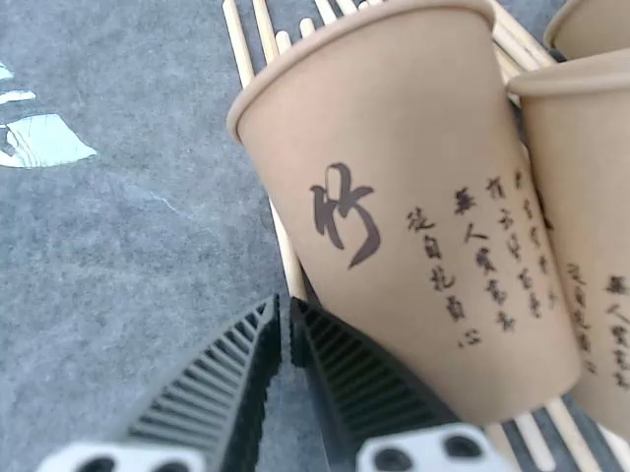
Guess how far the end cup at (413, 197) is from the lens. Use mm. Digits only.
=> 92
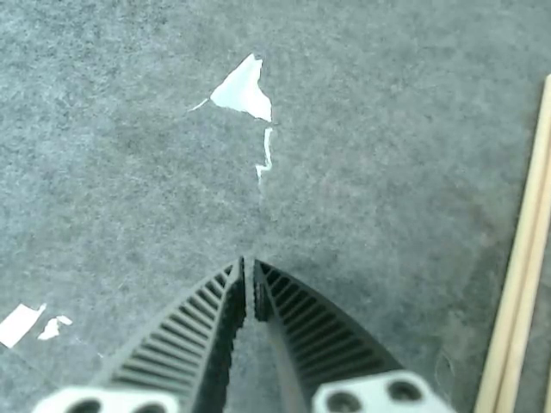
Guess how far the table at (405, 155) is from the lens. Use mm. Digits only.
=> 168
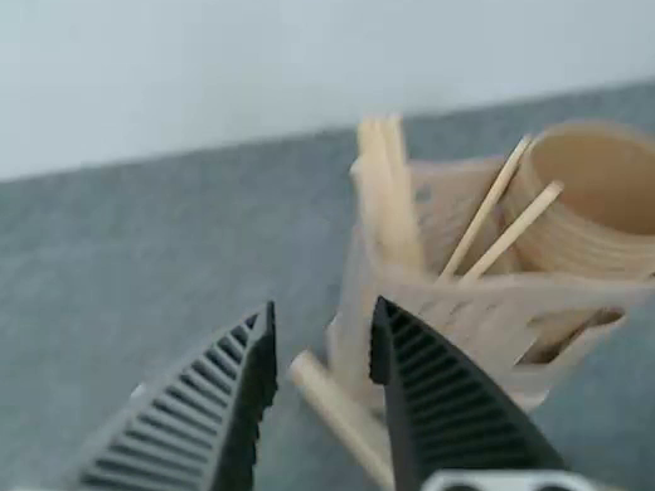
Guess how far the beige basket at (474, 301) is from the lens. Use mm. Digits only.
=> 261
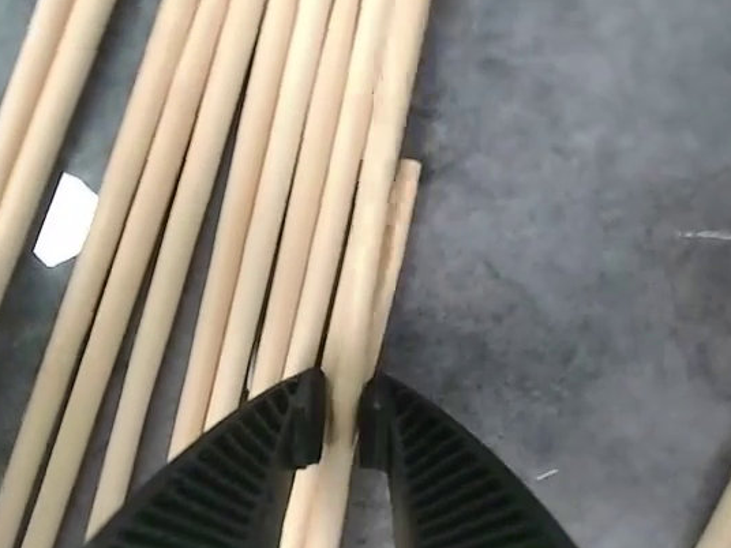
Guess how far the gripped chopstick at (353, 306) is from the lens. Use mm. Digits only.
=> 113
